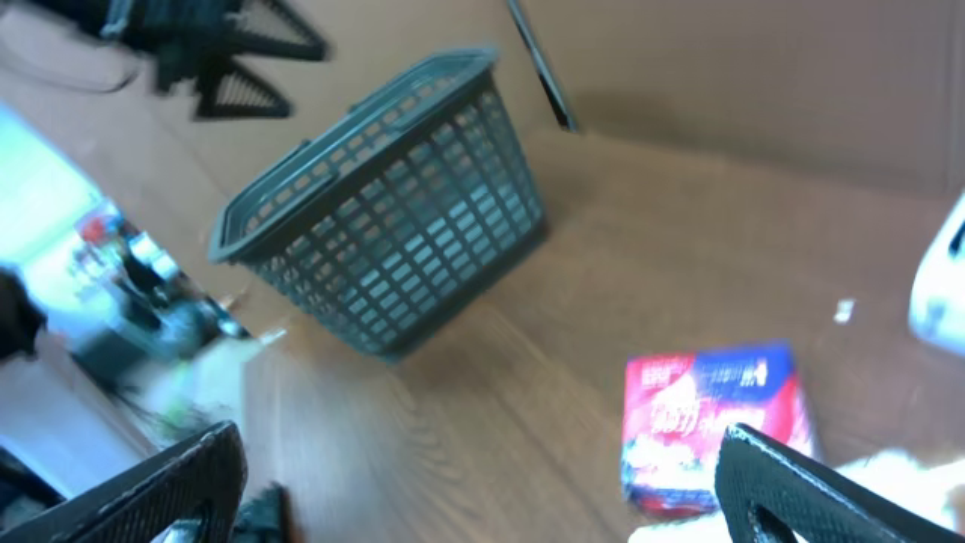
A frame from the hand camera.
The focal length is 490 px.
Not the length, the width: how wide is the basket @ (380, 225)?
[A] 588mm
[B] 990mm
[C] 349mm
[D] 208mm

C

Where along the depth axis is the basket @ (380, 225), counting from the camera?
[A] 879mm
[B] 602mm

B

